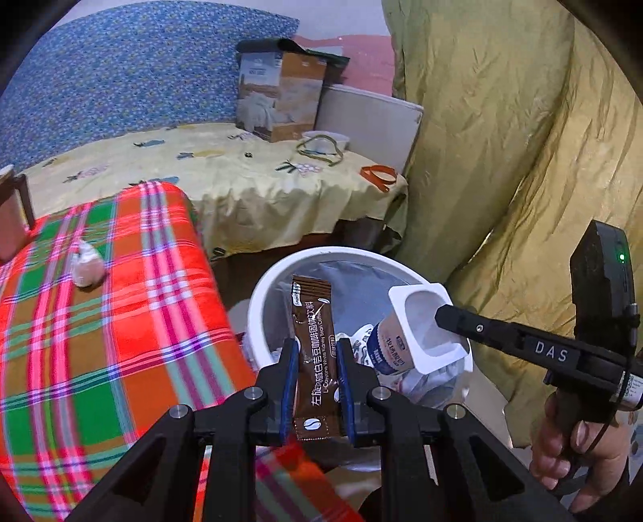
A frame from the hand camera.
Work out how far the olive curtain near (502, 140) is from the camera's viewpoint.
Options: 54.6 centimetres | 119.3 centimetres | 569.2 centimetres | 260.5 centimetres
-> 54.6 centimetres
Which is further into the scene, the bed near (225, 176) or the cardboard box near (277, 96)?
Options: the cardboard box | the bed
-> the cardboard box
Am I right that the point at (515, 335) is closer to the camera than the white trash bin near (257, 309), or not?
Options: Yes | No
-> Yes
Estimate the camera's range to the point at (397, 313).
Options: 29.6 centimetres | 3.9 centimetres | 7.7 centimetres | 15.1 centimetres
-> 15.1 centimetres
